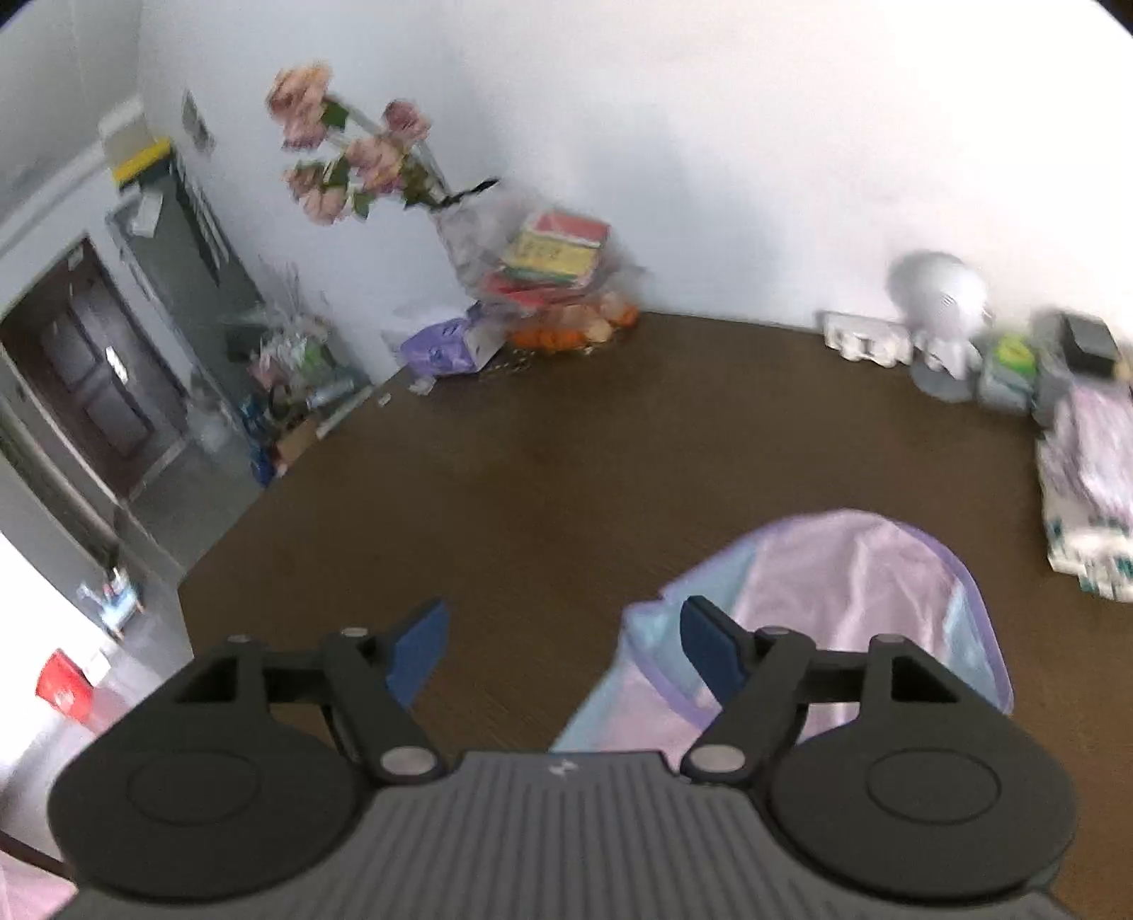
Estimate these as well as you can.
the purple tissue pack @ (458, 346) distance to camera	30.1 in
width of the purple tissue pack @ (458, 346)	3.3 in
